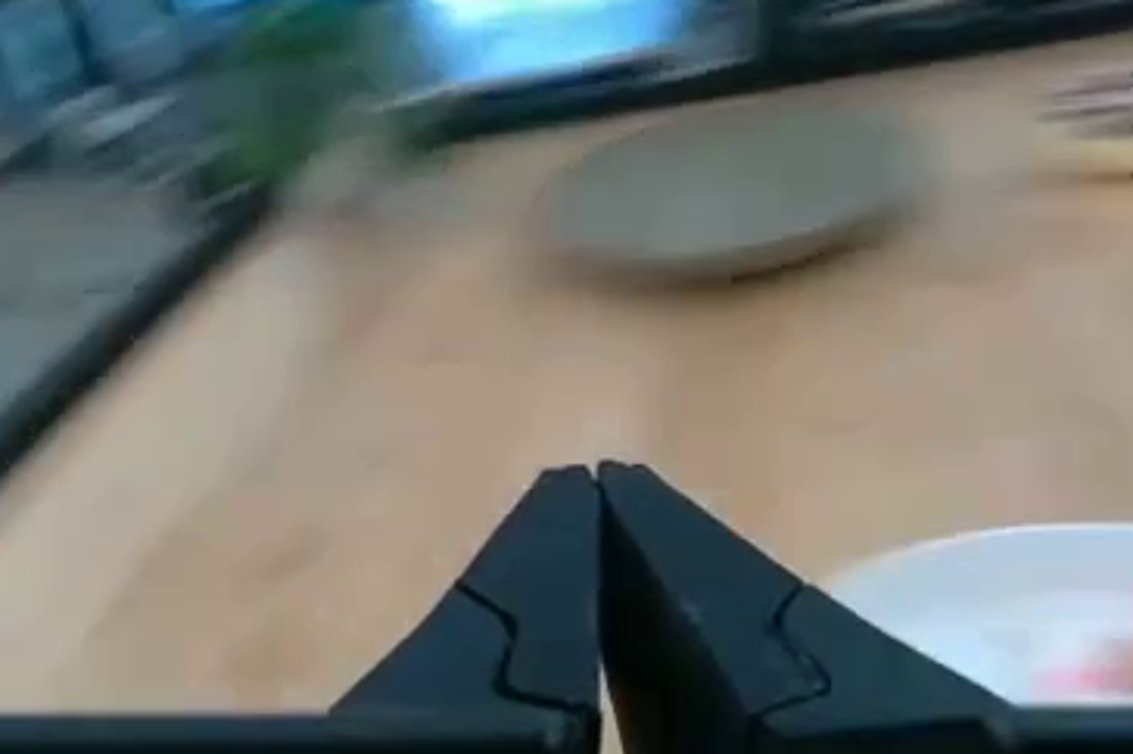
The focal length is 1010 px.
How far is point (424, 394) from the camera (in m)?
0.450
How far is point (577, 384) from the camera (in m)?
0.426
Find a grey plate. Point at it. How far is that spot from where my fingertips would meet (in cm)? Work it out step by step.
Where the fingertips would meet: pixel (584, 489), depth ≈ 11.0 cm
Grey plate: pixel (726, 194), depth ≈ 54.9 cm
Ahead = object depth - fingertip depth = 54.9 - 11.0 = 43.9 cm
Right of the fingertips ≈ 11.8 cm
Down from the fingertips ≈ -8.3 cm
Distance = sqrt(ahead^2 + right^2 + down^2) = sqrt(43.9^2 + 11.8^2 + (-8.3)^2) = 46.2 cm
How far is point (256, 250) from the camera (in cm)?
67.1
